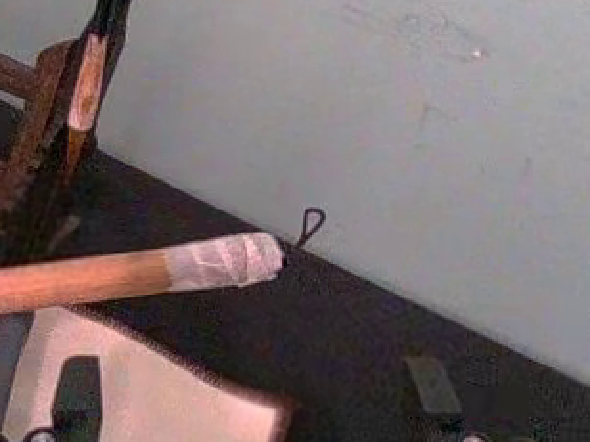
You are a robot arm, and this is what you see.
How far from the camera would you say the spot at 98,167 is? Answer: 18.1 in
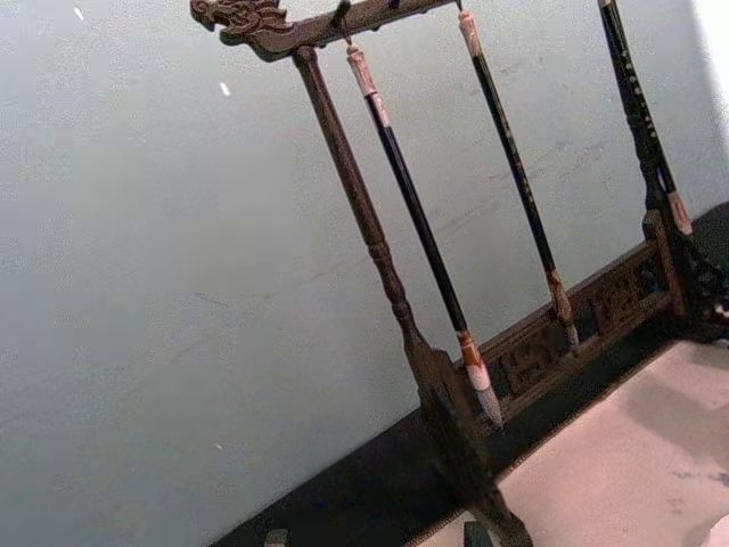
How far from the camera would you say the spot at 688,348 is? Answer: 12.8 in
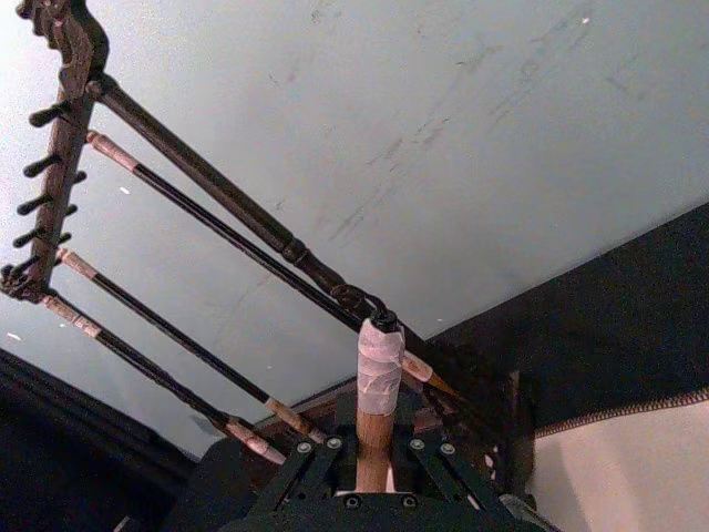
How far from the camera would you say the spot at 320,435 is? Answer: 13.8 in
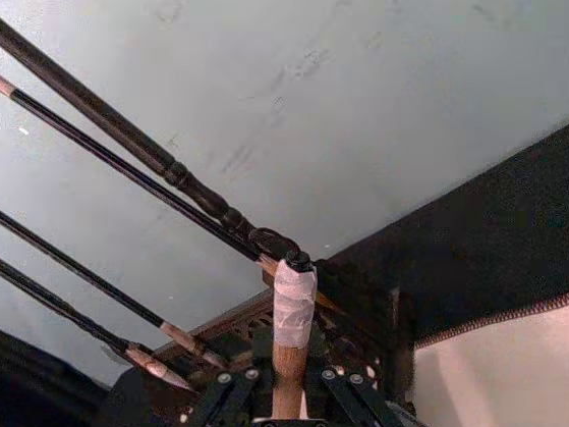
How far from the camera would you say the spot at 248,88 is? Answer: 14.0 in
